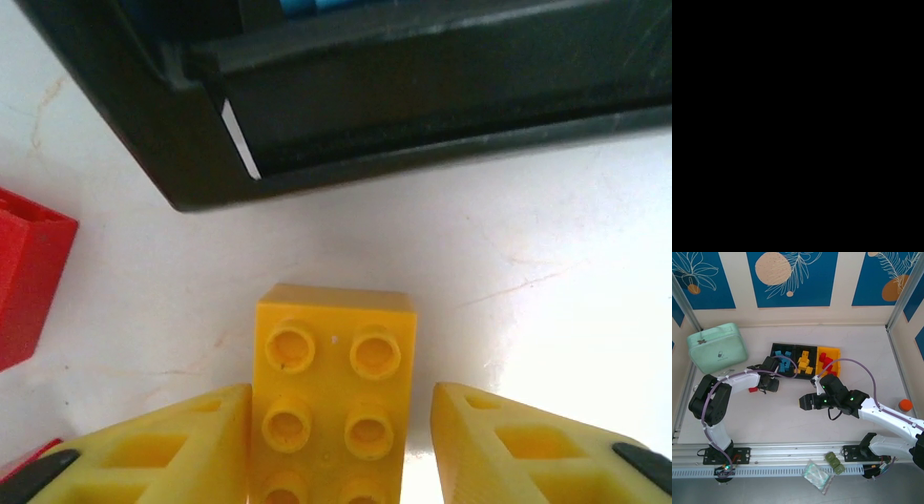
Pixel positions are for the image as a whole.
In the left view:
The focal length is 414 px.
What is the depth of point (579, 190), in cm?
9.5
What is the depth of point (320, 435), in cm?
8.0
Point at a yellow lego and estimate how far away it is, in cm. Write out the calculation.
Position in the image: (334, 389)
Edges: (252, 392), (409, 401)
Size in pixels = √((409 − 252)² + (401 − 392)²) = 157 px
Real size ≈ 3.1 cm
Depth = focal length × real size ÷ size in pixels = 414 × 3.1 ÷ 157 = 8.2 cm
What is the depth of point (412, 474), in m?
0.104
